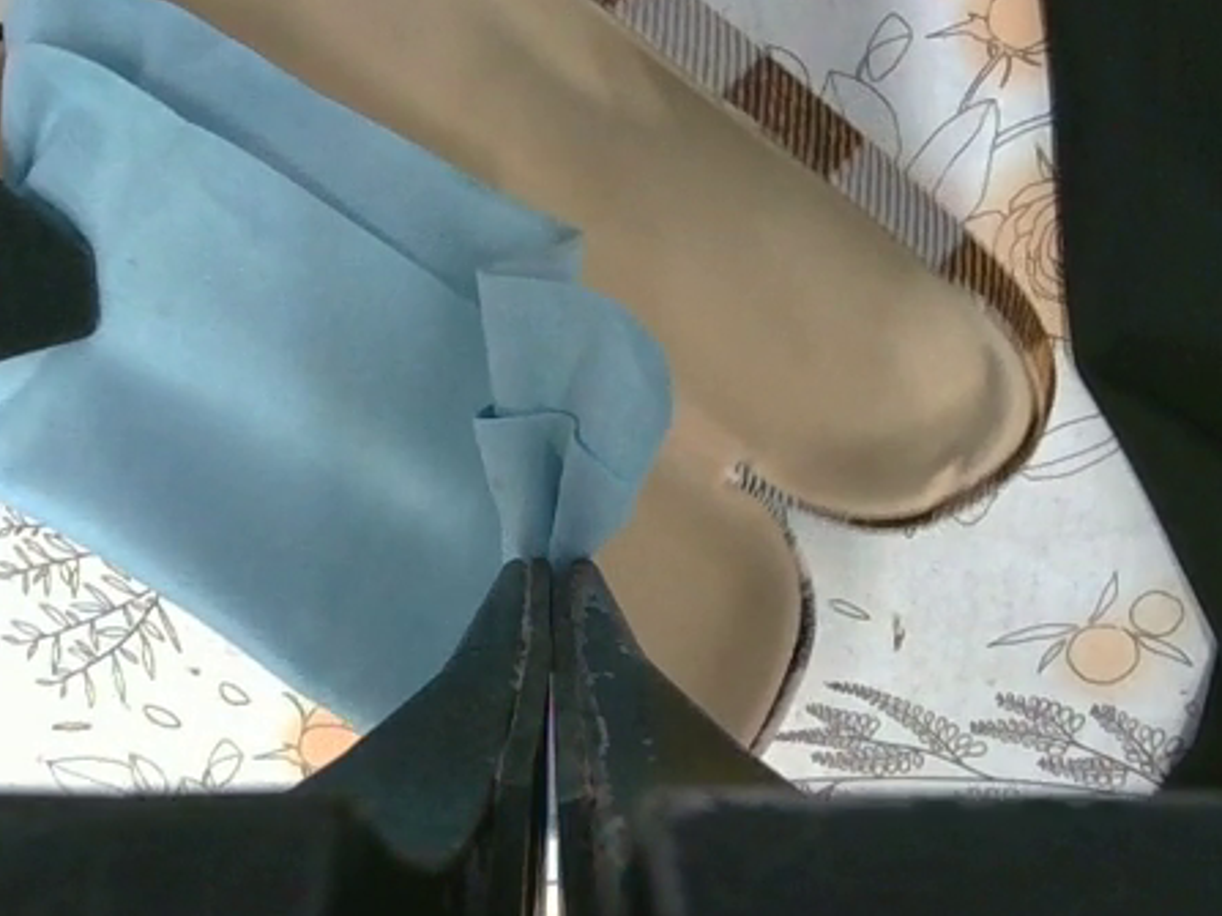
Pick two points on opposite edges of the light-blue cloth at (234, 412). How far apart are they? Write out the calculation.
Real size ≈ 6.5 cm
Endpoints: (140, 578), (391, 136)
Apparent size = √((391 - 140)² + (578 - 136)²) = 508 px
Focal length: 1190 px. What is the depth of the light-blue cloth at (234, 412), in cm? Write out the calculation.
Depth = focal length × real size / apparent size = 1190 × 6.5 / 508 = 15.2 cm
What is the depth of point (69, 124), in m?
0.146
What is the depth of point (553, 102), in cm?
17.8
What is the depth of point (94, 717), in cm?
22.6
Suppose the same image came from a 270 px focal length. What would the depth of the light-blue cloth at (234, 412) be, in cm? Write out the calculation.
Depth = focal length × real size / apparent size = 270 × 6.5 / 508 = 3.5 cm
